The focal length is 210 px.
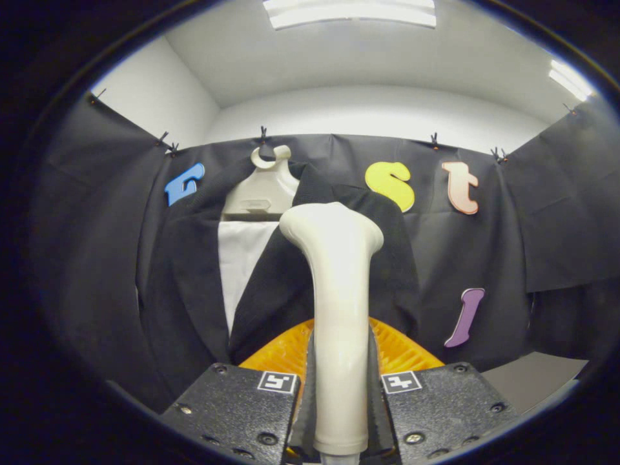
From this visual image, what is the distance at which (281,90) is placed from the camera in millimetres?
1535

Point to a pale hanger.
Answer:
(262, 187)

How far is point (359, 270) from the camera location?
0.421 feet

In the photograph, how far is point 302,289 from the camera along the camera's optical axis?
0.219m

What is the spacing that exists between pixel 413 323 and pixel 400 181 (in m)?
0.693

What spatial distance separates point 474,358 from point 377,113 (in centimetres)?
173.6

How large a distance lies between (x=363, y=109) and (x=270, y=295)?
1.515 m

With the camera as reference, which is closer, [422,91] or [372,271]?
[372,271]

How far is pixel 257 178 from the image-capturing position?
30.6 centimetres

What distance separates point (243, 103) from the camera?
1.652 m

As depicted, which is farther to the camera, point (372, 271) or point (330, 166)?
point (330, 166)

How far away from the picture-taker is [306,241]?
0.149 m

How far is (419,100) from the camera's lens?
3.464ft

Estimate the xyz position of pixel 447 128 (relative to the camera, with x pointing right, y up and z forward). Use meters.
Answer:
(0.750, 0.708, 0.851)

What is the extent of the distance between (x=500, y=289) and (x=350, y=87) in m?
1.926

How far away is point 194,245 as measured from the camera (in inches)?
9.52

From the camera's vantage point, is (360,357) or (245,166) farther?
(245,166)

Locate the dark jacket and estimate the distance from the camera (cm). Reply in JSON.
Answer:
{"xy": [196, 283], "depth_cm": 22.2}

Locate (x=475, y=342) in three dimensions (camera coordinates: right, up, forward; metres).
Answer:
(0.671, -0.549, 0.543)
